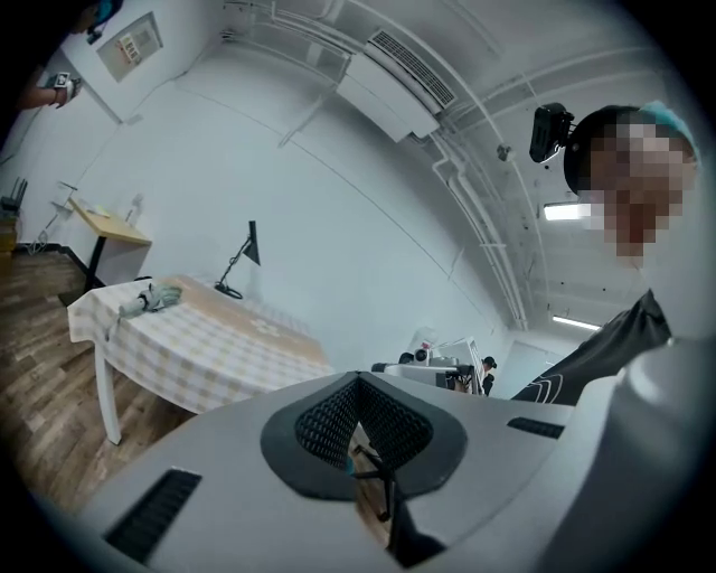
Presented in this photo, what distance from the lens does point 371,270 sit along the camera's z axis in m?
1.743

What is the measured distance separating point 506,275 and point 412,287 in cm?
191.6

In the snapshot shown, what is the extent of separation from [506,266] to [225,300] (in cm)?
336.0

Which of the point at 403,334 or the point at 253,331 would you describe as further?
the point at 403,334

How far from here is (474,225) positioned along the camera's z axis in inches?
73.91

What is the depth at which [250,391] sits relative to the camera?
40.4 cm

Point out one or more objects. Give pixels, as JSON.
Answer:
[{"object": "umbrella", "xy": [147, 299]}]

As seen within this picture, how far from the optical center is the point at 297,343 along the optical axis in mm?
915

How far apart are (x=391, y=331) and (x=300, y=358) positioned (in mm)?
1378

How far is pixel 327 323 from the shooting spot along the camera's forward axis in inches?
63.09

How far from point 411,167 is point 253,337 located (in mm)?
2350

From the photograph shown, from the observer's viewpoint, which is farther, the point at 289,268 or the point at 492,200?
the point at 492,200

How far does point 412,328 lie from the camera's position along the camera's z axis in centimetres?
208.5

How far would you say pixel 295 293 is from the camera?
144.9 cm

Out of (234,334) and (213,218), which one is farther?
(213,218)

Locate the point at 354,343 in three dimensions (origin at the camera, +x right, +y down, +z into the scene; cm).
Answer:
(-4.0, 58.8, 175.2)

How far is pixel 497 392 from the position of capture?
3.614 meters

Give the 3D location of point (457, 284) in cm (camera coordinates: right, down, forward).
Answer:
(152.6, -5.0, 238.3)
